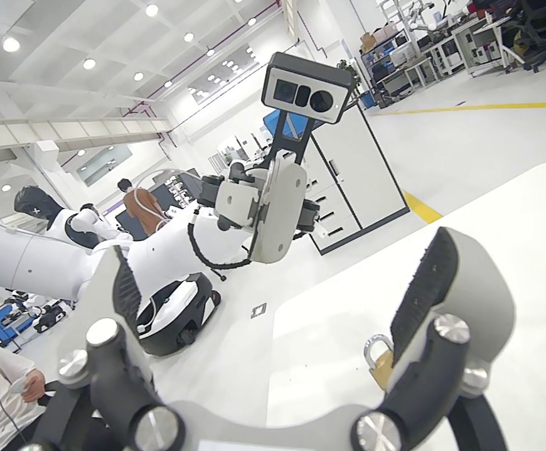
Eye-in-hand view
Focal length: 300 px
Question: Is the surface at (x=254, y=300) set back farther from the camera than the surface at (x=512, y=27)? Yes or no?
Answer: No.

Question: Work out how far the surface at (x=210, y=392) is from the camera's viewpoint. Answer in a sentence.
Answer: From the look of it, the surface at (x=210, y=392) is 1.72 meters from the camera.

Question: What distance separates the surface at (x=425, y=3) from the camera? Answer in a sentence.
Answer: The camera is separated from the surface at (x=425, y=3) by 5.69 meters.

